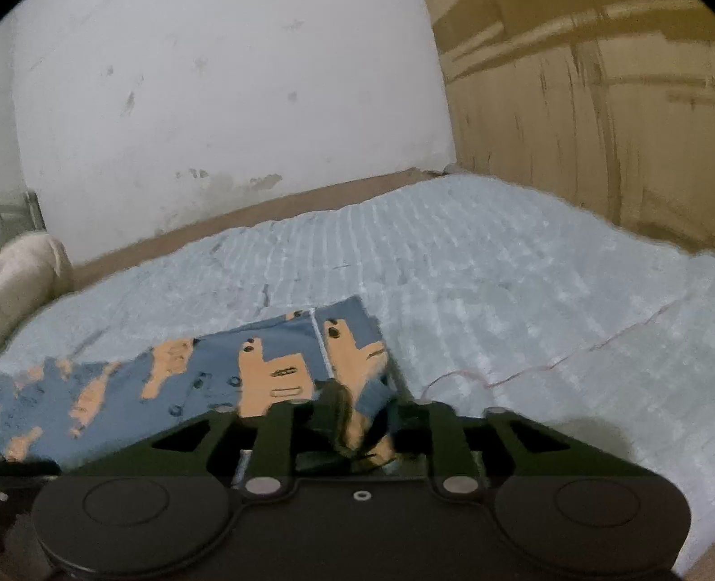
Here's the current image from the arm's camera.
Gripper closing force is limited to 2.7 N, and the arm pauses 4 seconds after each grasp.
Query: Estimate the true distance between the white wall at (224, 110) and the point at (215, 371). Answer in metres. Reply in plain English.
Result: Just about 1.380m.
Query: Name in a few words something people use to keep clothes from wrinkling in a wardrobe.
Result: clothes hangers
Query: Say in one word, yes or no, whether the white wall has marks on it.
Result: Yes
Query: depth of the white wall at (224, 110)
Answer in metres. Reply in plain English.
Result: Maybe 1.202m.
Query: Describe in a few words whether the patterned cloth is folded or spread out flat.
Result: folded
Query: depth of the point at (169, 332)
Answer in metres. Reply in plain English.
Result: About 0.299m.
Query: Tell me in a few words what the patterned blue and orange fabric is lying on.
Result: a light bedspread
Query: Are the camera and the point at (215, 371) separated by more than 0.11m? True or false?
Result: True
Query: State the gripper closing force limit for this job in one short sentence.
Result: The gripper closing force is limited to 2.7 N.
